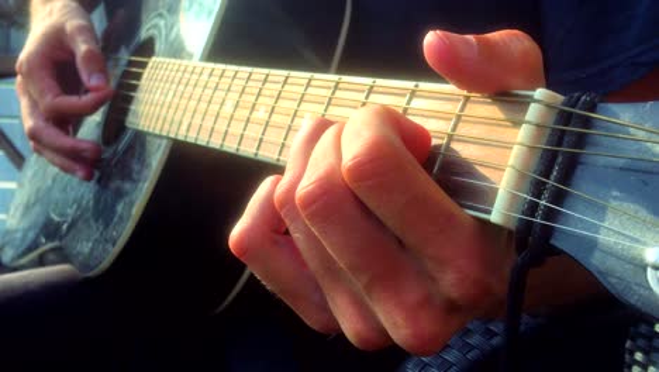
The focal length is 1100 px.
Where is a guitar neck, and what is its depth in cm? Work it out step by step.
Pixel: (333, 97)
Opposite edges: (133, 95), (516, 134)
Size in the image = sqrt((516 - 133)^2 + (134 - 95)^2) = 385 px
True size ≈ 26.0 cm
Distance = focal length * true size / size in the image = 1100 * 26.0 / 385 = 74.3 cm
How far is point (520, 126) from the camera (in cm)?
55.8
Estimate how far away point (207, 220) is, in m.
0.957
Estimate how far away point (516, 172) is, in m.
0.546
